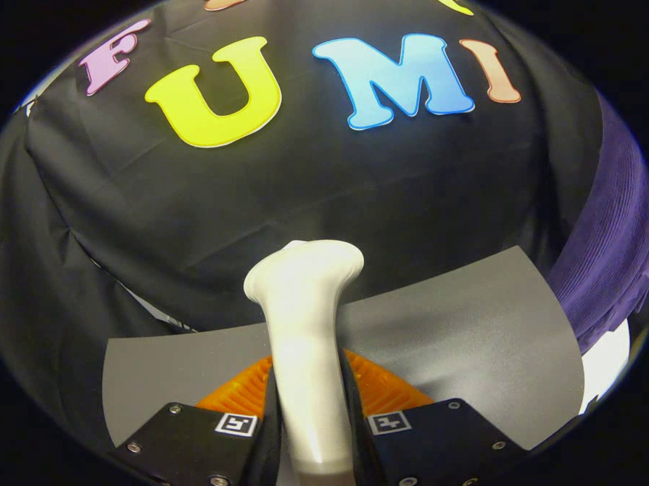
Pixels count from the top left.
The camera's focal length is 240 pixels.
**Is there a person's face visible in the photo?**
No, no face is visible.

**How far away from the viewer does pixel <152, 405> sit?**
141 mm

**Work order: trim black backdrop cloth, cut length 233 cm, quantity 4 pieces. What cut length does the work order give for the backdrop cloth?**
233 cm

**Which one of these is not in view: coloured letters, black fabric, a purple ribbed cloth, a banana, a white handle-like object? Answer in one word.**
Banana

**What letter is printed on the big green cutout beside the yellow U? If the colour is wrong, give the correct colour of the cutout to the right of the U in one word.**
Blue

